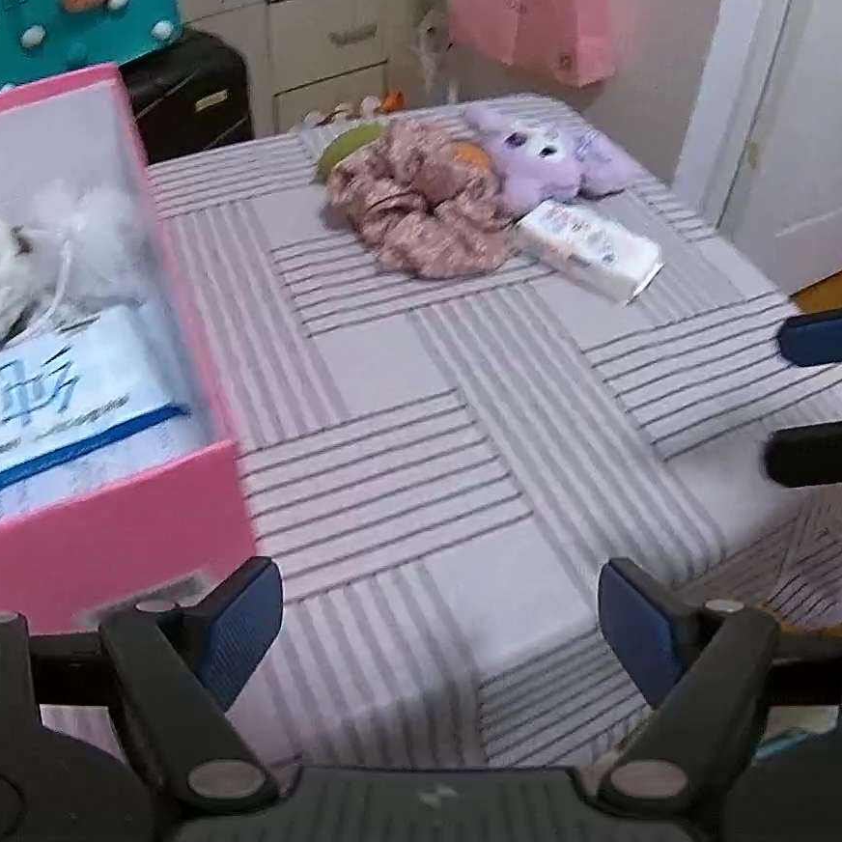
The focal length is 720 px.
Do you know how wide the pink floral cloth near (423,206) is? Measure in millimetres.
About 80 millimetres.
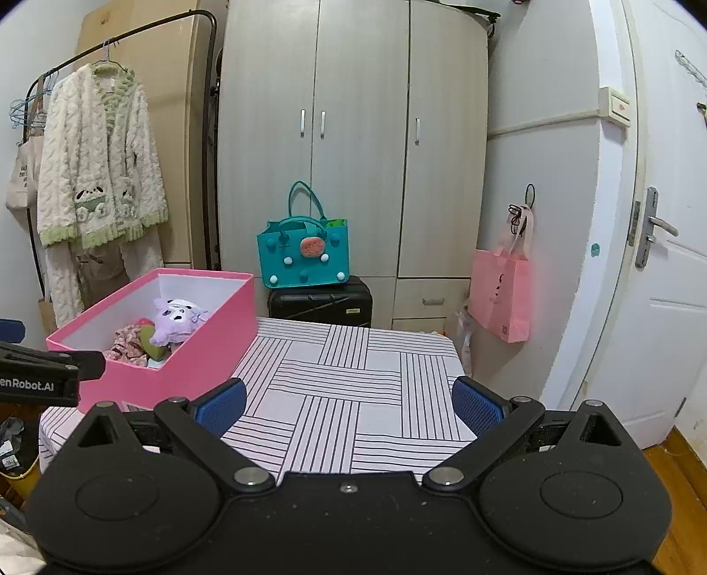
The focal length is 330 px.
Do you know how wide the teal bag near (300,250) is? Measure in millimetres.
About 296 millimetres.
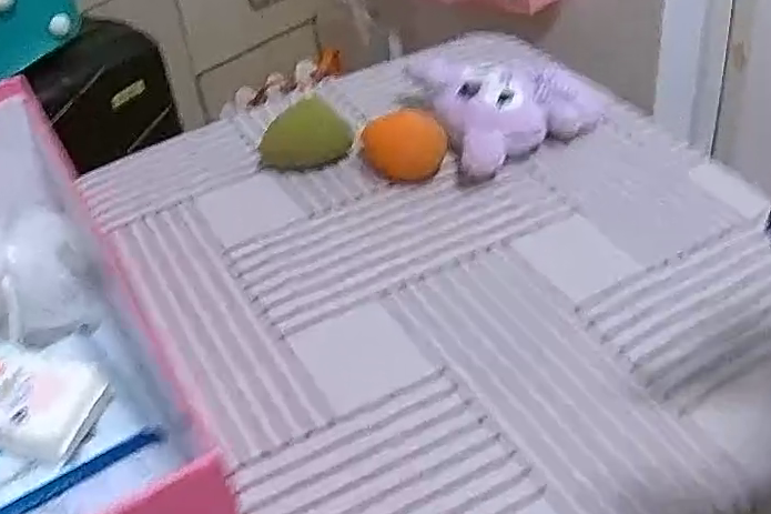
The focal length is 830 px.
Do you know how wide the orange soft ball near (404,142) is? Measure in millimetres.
About 49 millimetres.
